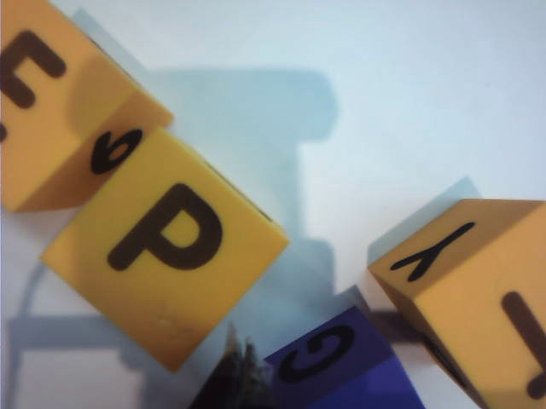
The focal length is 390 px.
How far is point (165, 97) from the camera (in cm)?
15.8
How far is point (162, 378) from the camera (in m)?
0.159
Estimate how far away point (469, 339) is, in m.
0.112
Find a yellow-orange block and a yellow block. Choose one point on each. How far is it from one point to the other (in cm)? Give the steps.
Yellow-orange block: pixel (465, 279), depth ≈ 11.2 cm
Yellow block: pixel (167, 246), depth ≈ 10.9 cm
Difference in the image plane ≈ 8.5 cm
Depth difference = 11.2 - 10.9 = 0.3 cm
Distance = √(difference in the image plane² + depth difference²) = √(8.5² + 0.3²) = 8.5 cm
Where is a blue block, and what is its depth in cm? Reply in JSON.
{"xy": [342, 365], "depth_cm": 12.1}
